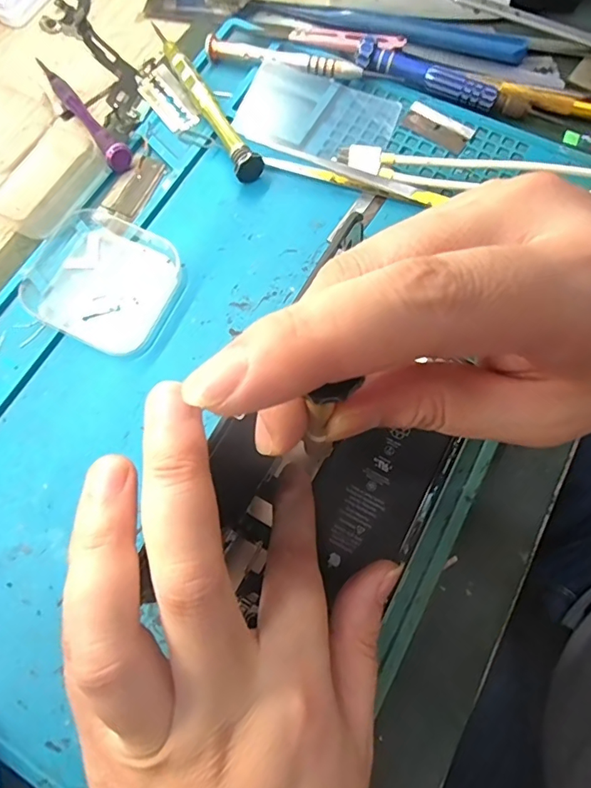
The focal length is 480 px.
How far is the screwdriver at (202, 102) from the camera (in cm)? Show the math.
Edges: (153, 22), (252, 183)
Physical size across the view ~ 10.6 cm
Size in the image = sqrt((252 - 153)**2 + (183 - 22)**2) = 189 px
Distance = focal length * physical size / size in the image = 480 * 10.6 / 189 = 26.9 cm
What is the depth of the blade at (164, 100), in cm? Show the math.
Edges: (143, 65), (191, 129)
Physical size across the view ~ 4.6 cm
Size in the image = sqrt((191 - 143)**2 + (129 - 65)**2) = 80 px
Distance = focal length * physical size / size in the image = 480 * 4.6 / 80 = 27.6 cm
